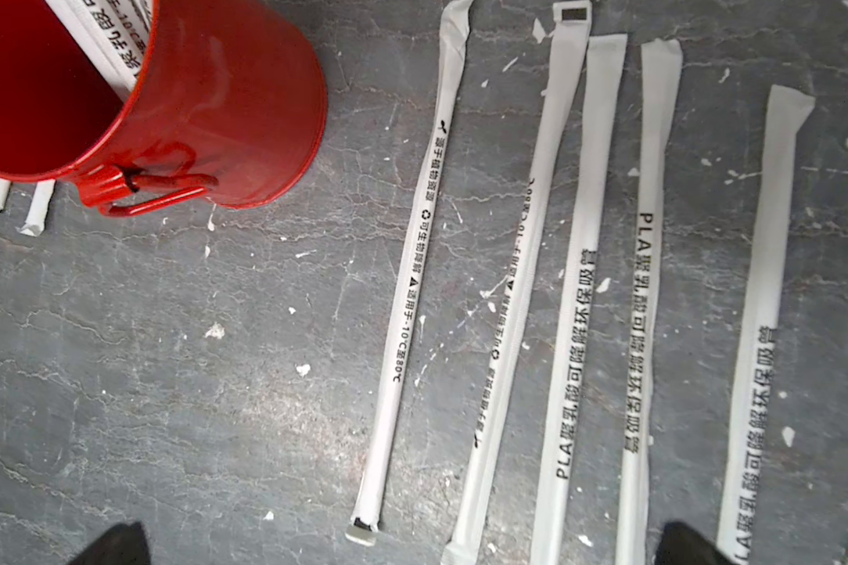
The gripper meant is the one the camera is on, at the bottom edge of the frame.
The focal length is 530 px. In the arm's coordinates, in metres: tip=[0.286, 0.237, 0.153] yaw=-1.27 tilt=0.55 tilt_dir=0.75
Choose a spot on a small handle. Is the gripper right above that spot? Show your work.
Small handle: at (194, 184)
Where the gripper would land: (494, 384)
Offset right in the picture ≈ -0.095 m
Offset up in the picture ≈ 0.072 m
Picture right, in the arm's axes = (cos(yaw), sin(yaw)) = (cos(-1.27), sin(-1.27)) = (0.296, -0.955)
Picture up, in the arm's axes = (-sin(yaw), cos(yaw)) = (0.955, 0.296)
Move = offset right * picture right + offset up * picture up = -0.095 * (0.296, -0.955) + 0.072 * (0.955, 0.296) = (0.041, 0.112) m
New position = tip + move = (0.286, 0.237) + (0.041, 0.112) = (0.327, 0.349) m
Length of the move = sqrt(0.041^2 + 0.112^2) = 0.119 m
Lined up (within 0.02 m)? 0.119 >= 0.02, so no
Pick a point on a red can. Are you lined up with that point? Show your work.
Red can: at (220, 122)
Where the gripper would land: (494, 384)
Offset right in the picture ≈ -0.085 m
Offset up in the picture ≈ 0.092 m
Picture right, in the arm's axes = (cos(yaw), sin(yaw)) = (cos(-1.27), sin(-1.27)) = (0.296, -0.955)
Picture up, in the arm's axes = (-sin(yaw), cos(yaw)) = (0.955, 0.296)
Move = offset right * picture right + offset up * picture up = -0.085 * (0.296, -0.955) + 0.092 * (0.955, 0.296) = (0.063, 0.108) m
New position = tip + move = (0.286, 0.237) + (0.063, 0.108) = (0.349, 0.345) m
Length of the move = sqrt(0.063^2 + 0.108^2) = 0.125 m
Lined up (within 0.02 m)? 0.125 >= 0.02, so no
